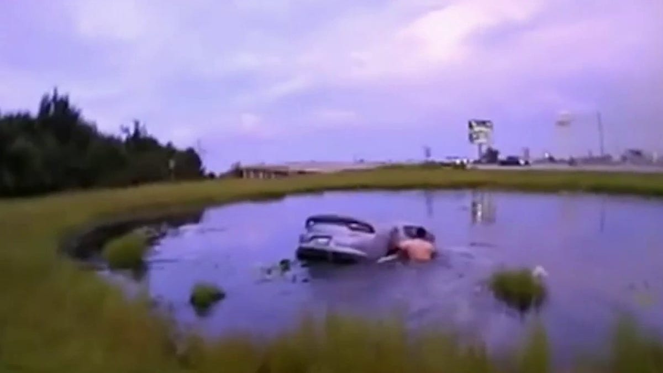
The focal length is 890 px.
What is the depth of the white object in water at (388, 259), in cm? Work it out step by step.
Endpoints: (376, 261), (398, 255)
True span ~ 38.8 cm
Span in pixels = sqrt((398 - 376)**2 + (261 - 255)**2) = 23 px
Distance from the camera = focal length * true span / span in pixels = 890 * 38.8 / 23 = 1501.4 cm
